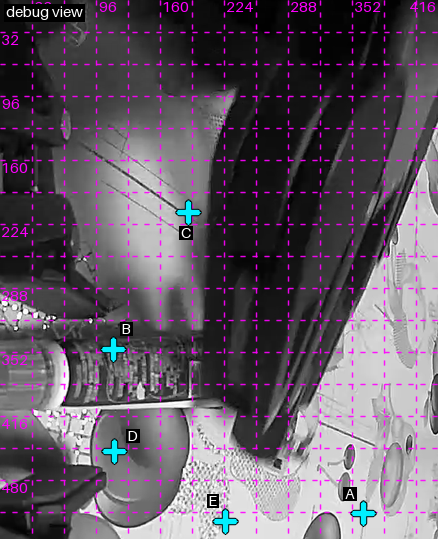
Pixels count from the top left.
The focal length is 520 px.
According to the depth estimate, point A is 341 mm from the camera.
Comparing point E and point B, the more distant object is point E.
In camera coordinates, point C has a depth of 229 mm.
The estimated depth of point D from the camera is 181 mm.
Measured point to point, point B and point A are 280 mm apart.
